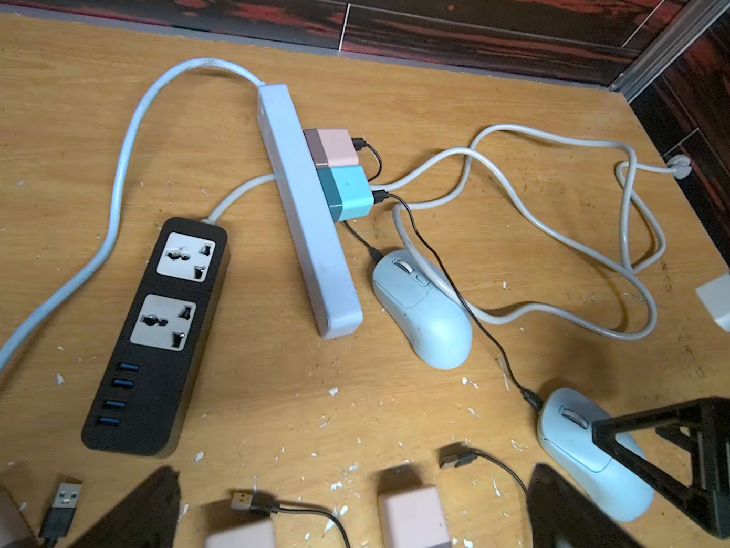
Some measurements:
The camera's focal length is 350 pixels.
Looking down the gripper's axis, the fingertips are behind the white power strip at column 314, row 234 by 199 mm.
Looking down the gripper's axis, the fingertips are behind the blue mouse at column 433, row 320 by 178 mm.
The arm's lateral step to align the jaws with the white power strip at column 314, row 234 is 24 mm to the left.
Measured sideways from the fingers, the position of the blue mouse at column 433, row 320 is 70 mm to the right.
